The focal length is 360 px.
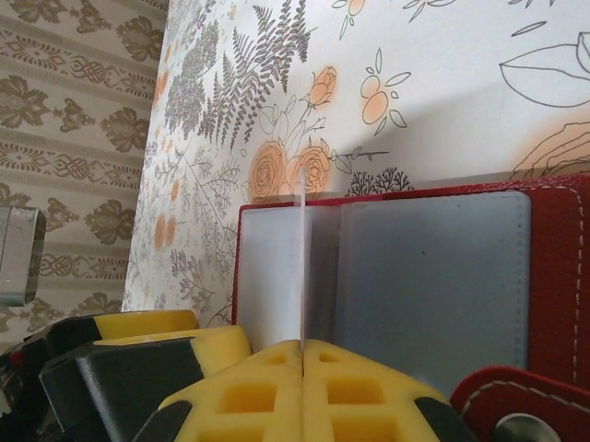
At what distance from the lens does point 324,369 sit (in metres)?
0.07

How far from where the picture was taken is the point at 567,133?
0.08 metres

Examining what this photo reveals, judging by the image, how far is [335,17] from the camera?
0.16m

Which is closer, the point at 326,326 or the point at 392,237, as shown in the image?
the point at 392,237

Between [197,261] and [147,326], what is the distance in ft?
0.18

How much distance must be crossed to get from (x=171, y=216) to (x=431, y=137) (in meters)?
0.28

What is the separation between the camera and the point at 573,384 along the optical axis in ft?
0.21

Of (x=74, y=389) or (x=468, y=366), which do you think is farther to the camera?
(x=74, y=389)

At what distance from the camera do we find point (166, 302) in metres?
0.32

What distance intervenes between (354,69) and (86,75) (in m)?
0.51

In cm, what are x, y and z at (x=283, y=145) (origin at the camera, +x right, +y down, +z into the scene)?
(-0.7, -3.9, 18.5)

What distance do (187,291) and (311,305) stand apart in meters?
0.18

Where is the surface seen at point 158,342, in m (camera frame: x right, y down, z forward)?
(-0.051, 0.044, 0.131)

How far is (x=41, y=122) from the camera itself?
0.49 metres

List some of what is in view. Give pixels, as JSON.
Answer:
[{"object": "thin card", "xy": [301, 267]}]

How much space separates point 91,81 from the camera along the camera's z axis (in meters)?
0.52

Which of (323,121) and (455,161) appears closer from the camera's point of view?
(455,161)

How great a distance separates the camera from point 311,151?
0.537 feet
